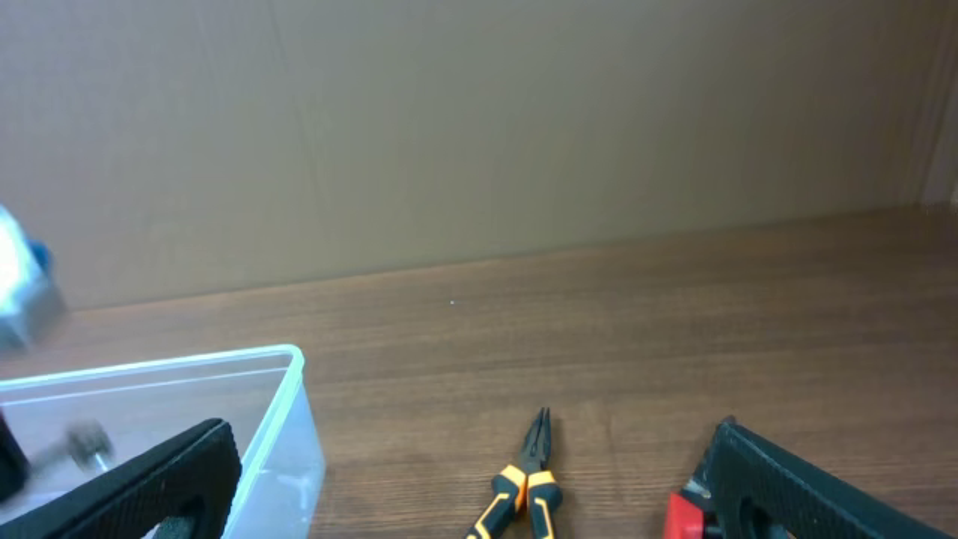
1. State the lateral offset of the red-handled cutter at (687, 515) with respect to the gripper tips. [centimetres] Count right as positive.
+11.5
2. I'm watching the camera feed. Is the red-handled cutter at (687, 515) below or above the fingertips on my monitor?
below
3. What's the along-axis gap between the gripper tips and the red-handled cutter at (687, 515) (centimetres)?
11.1
